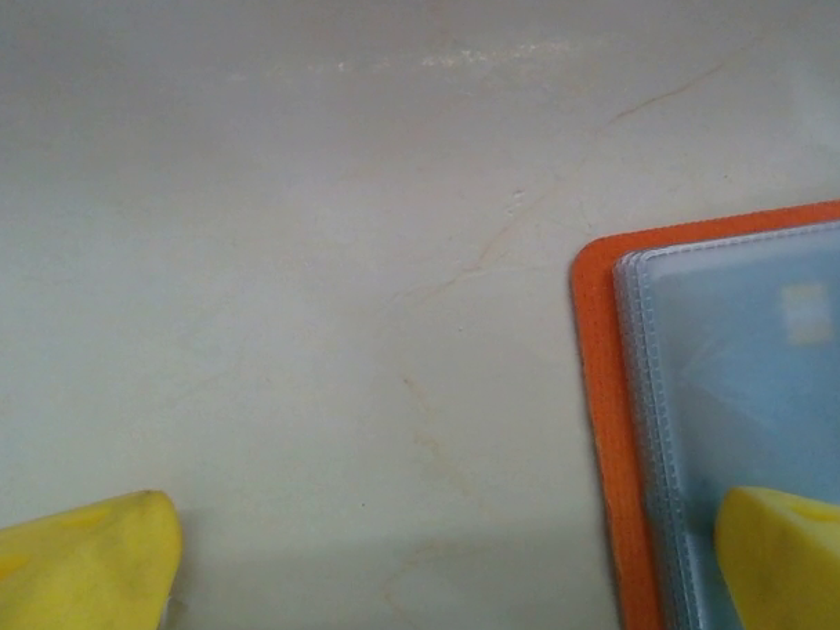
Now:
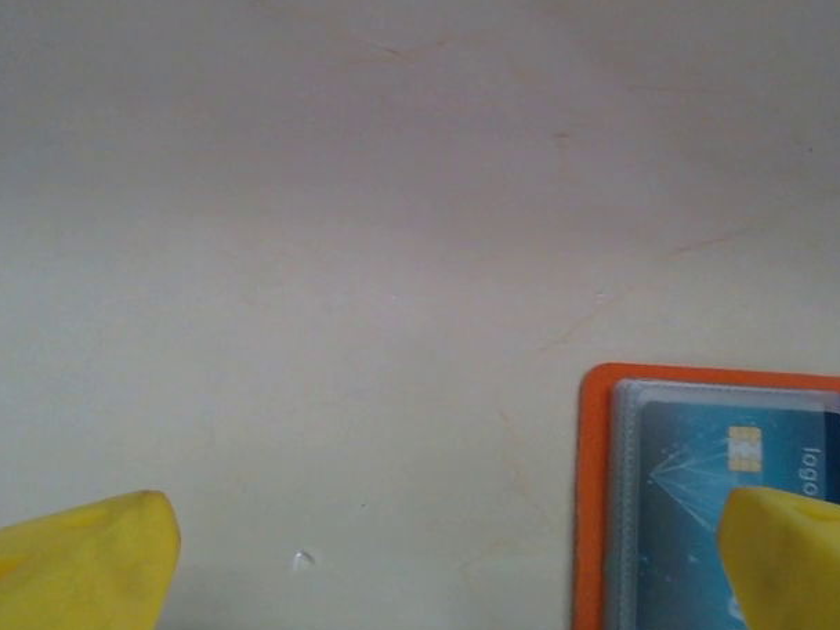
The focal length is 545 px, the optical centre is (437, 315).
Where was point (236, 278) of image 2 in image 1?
[17, 258]
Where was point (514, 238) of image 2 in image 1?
[387, 137]
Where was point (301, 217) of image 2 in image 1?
[89, 160]
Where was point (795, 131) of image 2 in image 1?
out of view
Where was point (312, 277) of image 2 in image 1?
[119, 238]
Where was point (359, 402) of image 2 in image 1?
[211, 395]
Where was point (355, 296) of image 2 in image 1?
[181, 254]
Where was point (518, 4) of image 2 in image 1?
out of view
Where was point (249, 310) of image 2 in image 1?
[42, 298]
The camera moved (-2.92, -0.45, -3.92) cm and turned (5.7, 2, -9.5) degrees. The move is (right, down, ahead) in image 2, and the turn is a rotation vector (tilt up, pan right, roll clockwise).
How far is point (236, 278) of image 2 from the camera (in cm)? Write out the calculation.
Same point in image 1: (17, 258)
Lens distortion: small
With the camera's turn undone = (17, 258) rotated by (-5.7, -2, 9.5) degrees = (2, 240)
Parallax in x = 2 - 236 = -234 px
Pixels from centre = 2 - 437 = -435 px
Depth = (focal length × move right - pixels from centre × move ahead) / parallax = (545 × (-2.92) - (-435) × (-3.92)) / (-234) = (-1591.4 - 1705.2) / (-234) = -3296.6 / (-234) = 14.1 cm
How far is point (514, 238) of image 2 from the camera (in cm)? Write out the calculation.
Same point in image 1: (387, 137)
Lens distortion: small
With the camera's turn undone = (387, 137) rotated by (-5.7, -2, 9.5) degrees = (394, 188)
Parallax in x = 394 - 514 = -120 px
Pixels from centre = 394 - 437 = -43 px
Depth = (focal length × move right - pixels from centre × move ahead) / parallax = (545 × (-2.92) - (-43) × (-3.92)) / (-120) = (-1591.4 - 168.56) / (-120) = -1759.96 / (-120) = 14.7 cm
